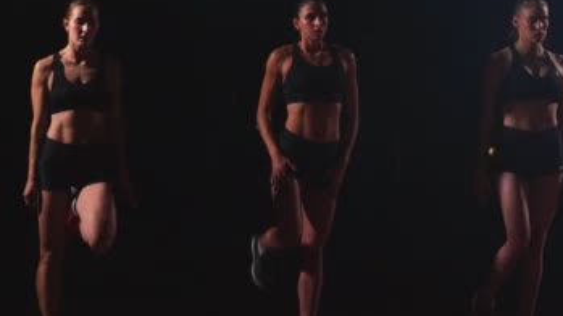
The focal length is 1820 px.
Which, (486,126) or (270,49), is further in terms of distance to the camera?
(270,49)

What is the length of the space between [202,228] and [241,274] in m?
2.94

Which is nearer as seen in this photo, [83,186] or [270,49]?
[83,186]

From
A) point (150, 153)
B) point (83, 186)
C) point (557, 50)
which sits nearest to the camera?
point (83, 186)

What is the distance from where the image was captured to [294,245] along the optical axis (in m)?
9.74

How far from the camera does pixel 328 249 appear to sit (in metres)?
19.9

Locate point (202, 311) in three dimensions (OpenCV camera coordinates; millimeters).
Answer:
(-585, 1141, 13455)

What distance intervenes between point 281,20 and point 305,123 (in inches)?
382

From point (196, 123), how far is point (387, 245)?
2.65 metres

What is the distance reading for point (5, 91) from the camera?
21396 millimetres

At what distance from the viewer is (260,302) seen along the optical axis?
14.6 metres

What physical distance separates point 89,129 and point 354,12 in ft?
30.7

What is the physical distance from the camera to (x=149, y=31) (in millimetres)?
20488

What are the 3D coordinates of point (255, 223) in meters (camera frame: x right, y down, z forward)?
(-0.29, 0.73, 20.33)

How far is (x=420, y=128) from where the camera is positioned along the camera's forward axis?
19.5 meters

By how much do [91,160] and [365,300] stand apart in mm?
6023

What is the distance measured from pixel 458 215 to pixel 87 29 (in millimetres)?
11051

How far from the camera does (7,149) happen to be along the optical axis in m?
21.1

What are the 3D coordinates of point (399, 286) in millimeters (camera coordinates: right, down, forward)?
(1083, 1179, 16687)

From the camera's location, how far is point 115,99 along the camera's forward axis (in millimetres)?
9442

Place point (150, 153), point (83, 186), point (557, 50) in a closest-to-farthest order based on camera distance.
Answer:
point (83, 186)
point (557, 50)
point (150, 153)

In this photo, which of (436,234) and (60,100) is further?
(436,234)

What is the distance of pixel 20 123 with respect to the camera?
2109cm
